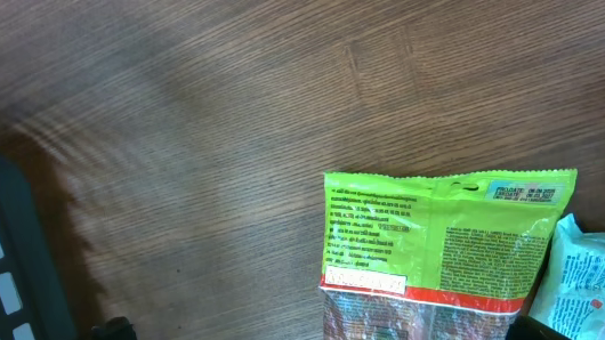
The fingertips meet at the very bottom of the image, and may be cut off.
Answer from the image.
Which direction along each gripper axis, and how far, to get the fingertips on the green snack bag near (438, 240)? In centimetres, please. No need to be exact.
right 7, then down 4, then forward 12
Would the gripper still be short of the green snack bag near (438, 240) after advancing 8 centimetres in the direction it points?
yep
